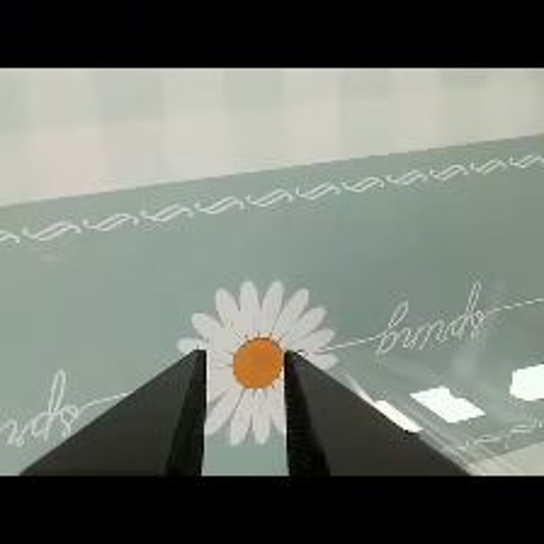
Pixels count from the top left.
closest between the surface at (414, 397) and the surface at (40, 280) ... The surface at (40, 280).
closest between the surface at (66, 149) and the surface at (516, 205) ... The surface at (66, 149).
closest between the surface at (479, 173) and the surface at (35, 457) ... The surface at (35, 457).
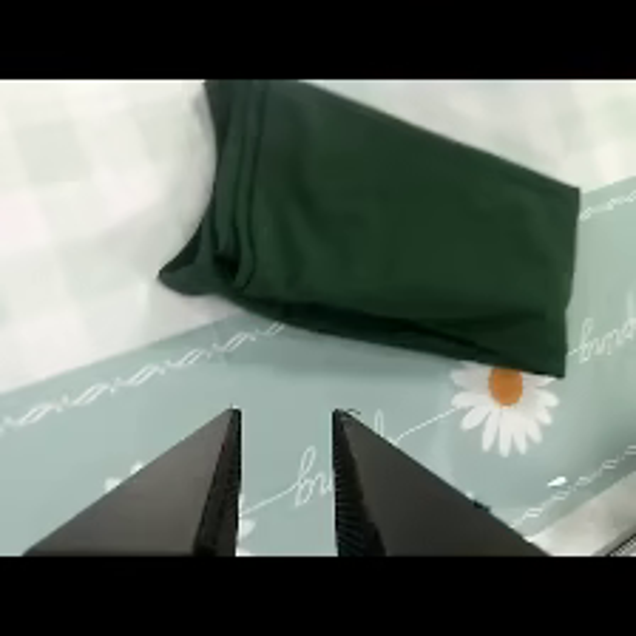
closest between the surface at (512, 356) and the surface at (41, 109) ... The surface at (41, 109).
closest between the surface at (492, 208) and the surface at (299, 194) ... The surface at (299, 194).
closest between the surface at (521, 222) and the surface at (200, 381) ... The surface at (200, 381).
